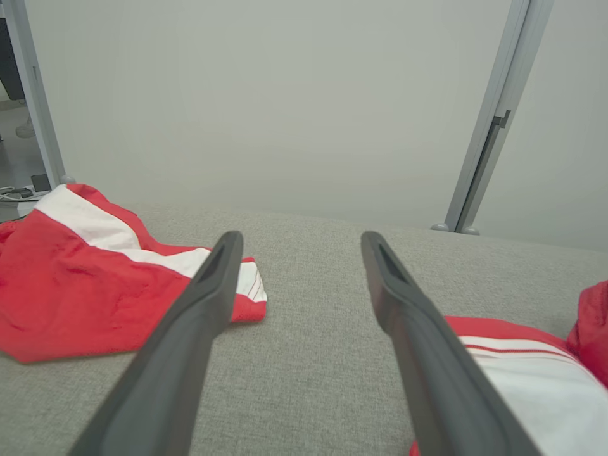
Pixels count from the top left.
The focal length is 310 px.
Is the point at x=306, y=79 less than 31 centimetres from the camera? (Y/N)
N
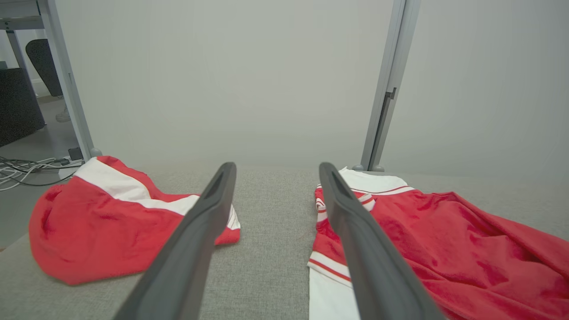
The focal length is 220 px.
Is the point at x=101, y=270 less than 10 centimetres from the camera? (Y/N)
N
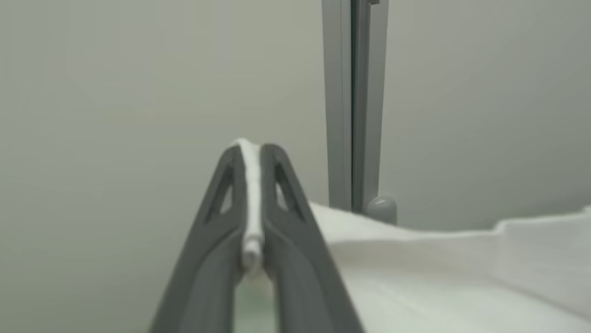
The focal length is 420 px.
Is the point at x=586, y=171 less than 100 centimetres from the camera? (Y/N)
Y
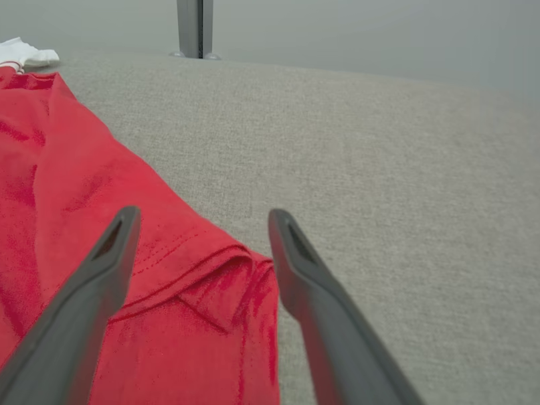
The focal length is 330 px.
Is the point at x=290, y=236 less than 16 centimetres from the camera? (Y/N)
Y
